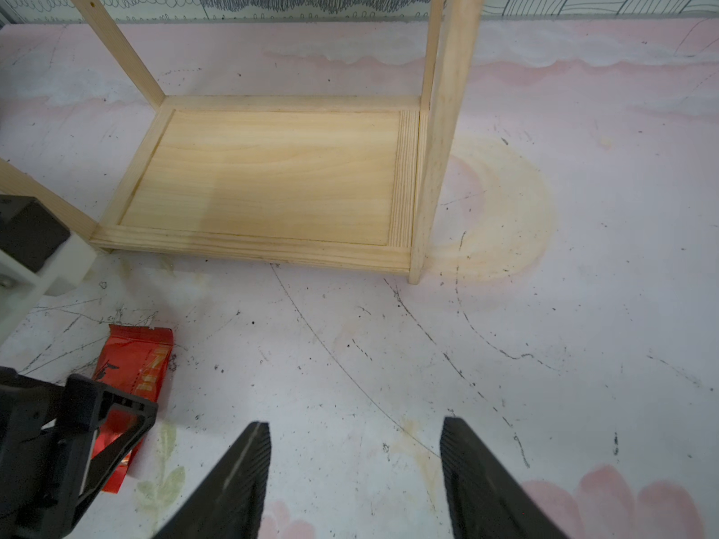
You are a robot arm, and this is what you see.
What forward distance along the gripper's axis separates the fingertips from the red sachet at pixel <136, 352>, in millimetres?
121 mm.
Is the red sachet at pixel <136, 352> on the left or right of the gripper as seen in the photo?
Left.
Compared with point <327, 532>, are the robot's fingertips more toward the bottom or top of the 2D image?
Top.
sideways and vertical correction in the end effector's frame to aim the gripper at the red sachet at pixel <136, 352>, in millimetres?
173 mm to the left and 78 mm down.
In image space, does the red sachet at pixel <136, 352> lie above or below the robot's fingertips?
Above.
